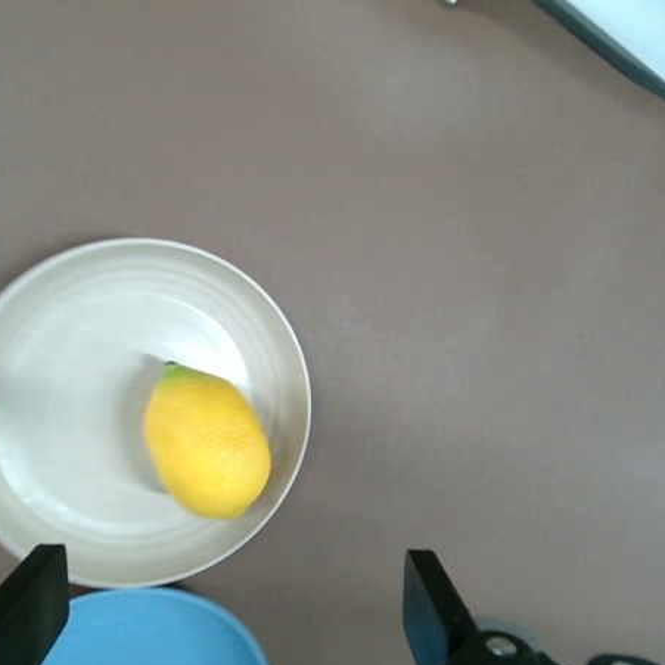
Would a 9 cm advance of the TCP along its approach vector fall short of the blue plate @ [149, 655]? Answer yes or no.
Yes.
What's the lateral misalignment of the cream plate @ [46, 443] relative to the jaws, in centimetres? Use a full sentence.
To line the gripper up with the cream plate @ [46, 443], it needs to move 11.5 cm left.
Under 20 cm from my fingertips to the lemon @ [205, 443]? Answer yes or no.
Yes.
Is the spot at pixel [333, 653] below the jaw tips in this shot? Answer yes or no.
Yes.
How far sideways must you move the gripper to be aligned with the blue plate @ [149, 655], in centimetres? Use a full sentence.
The sideways correction needed to align the end effector with the blue plate @ [149, 655] is 6.6 cm left.
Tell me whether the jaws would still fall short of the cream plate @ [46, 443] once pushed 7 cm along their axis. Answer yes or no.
Yes.
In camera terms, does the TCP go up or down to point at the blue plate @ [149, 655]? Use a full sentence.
In the wrist camera frame, the gripper points at the blue plate @ [149, 655] by going down.
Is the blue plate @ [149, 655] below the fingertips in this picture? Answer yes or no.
Yes.
